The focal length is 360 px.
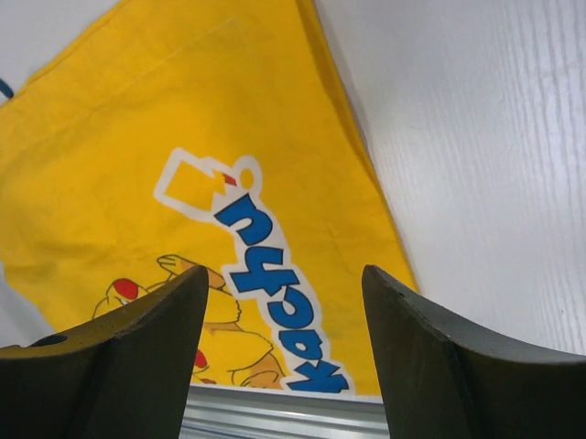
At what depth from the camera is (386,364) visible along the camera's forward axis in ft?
0.375

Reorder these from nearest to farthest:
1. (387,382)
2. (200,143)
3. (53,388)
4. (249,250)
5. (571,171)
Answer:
(53,388) → (387,382) → (571,171) → (200,143) → (249,250)

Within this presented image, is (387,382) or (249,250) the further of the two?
(249,250)

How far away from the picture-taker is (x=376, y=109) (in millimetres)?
223

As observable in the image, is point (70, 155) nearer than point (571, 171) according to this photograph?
No

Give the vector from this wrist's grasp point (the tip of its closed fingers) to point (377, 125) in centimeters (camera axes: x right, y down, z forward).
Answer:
(5.8, -8.2, 7.8)

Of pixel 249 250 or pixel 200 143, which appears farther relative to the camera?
pixel 249 250

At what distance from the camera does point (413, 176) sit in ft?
0.769

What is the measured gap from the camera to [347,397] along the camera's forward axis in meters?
0.368

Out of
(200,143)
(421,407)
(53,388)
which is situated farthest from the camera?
(200,143)

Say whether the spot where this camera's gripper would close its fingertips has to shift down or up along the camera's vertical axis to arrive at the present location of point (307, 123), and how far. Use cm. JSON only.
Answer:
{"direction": "up", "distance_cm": 8.7}

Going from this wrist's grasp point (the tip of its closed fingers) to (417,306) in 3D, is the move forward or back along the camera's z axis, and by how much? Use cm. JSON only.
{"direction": "back", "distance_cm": 5.0}

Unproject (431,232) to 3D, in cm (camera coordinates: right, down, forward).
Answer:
(9.7, 0.7, 24.9)

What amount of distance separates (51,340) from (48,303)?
54.0cm

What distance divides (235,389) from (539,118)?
415mm

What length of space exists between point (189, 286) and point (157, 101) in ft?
0.677

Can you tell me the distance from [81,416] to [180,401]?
0.188 ft

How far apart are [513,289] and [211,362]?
1.094ft

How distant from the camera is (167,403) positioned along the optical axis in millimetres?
99

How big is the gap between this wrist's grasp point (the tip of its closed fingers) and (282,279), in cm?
17.3

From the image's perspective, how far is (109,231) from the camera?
1.231 ft

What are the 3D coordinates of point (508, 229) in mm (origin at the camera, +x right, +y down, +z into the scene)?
(139, 4, 229)

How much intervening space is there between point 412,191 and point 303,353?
0.675 ft

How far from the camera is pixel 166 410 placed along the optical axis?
9.9cm

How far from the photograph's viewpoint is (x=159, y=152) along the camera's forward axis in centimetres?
30.1

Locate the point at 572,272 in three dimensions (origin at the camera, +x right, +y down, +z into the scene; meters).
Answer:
(0.179, 0.032, 0.227)

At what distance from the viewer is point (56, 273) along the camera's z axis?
0.459 metres
